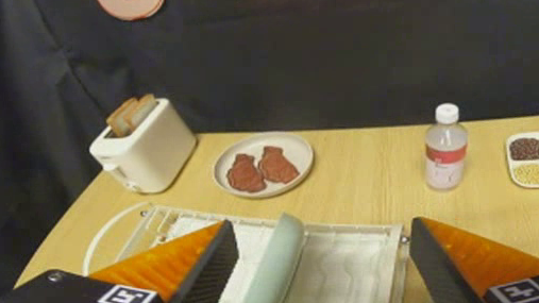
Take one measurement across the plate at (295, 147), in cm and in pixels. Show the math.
Physical span ≈ 20.3 cm
Opposite edges: (213, 178), (312, 153)
Span in the image = sqrt((312 - 213)^2 + (178 - 153)^2) = 102 px
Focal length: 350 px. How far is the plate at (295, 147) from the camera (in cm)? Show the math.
Depth = focal length * physical span / span in the image = 350 * 20.3 / 102 = 69.7 cm
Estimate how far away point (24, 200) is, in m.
0.826
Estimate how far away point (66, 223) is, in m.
0.607
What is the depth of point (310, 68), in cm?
72.4
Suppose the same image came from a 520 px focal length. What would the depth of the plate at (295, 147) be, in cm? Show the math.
Depth = focal length * physical span / span in the image = 520 * 20.3 / 102 = 103.5 cm
